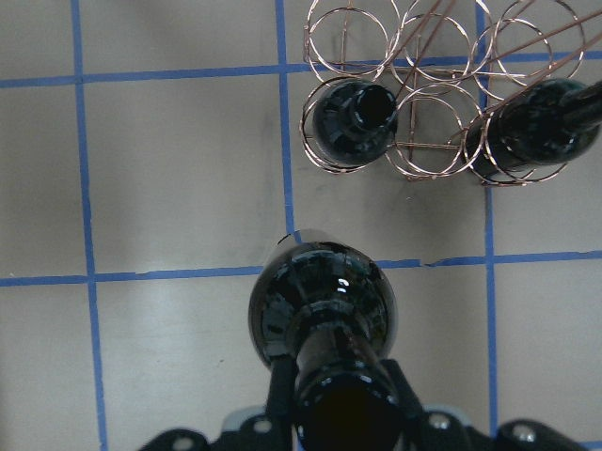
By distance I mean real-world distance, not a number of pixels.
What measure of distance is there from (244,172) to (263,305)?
0.33 meters

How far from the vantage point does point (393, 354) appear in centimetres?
52.9

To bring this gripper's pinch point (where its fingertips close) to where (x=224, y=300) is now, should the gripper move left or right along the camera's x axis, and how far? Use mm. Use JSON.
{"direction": "left", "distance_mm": 110}

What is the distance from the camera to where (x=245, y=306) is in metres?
0.53

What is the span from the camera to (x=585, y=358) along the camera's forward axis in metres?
0.53

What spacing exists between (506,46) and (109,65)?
46.9cm

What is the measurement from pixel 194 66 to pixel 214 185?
0.468 ft

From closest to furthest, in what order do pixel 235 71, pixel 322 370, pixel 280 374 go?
pixel 322 370, pixel 280 374, pixel 235 71

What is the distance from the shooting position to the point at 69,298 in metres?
0.53

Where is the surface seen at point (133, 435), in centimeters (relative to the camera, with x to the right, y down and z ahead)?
(-21.4, 26.4, 53.5)

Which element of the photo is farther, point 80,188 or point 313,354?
point 80,188

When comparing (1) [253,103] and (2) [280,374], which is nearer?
(2) [280,374]

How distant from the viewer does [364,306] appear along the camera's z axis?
204 millimetres

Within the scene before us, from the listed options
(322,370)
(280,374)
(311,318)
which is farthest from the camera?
(311,318)

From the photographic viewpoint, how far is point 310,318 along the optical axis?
18.2 centimetres

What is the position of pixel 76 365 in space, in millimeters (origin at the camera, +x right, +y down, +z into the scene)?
(-282, 176, 531)

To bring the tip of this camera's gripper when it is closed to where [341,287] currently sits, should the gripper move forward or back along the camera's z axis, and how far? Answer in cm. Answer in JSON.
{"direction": "forward", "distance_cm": 4.3}

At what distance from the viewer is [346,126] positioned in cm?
33.3

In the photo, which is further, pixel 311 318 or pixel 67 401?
pixel 67 401

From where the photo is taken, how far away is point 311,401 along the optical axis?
0.386ft

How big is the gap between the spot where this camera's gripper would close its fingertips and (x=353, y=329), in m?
0.02

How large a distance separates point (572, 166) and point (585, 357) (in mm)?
234

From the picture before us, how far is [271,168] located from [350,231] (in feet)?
0.40

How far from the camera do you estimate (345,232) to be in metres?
0.52

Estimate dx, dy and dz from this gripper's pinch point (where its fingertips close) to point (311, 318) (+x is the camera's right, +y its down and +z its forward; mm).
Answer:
(-9, -20, 21)

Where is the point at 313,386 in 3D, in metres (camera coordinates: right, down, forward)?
(0.002, 0.045, 0.119)

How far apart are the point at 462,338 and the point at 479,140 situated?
9.64 inches
